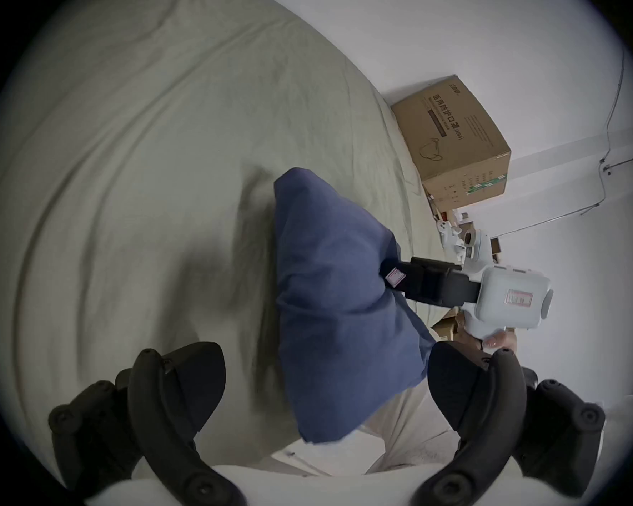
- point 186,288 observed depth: 10.6 cm
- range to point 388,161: 46.6 cm
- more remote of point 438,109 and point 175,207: point 438,109
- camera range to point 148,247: 9.3 cm
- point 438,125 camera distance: 78.3 cm
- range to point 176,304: 9.9 cm
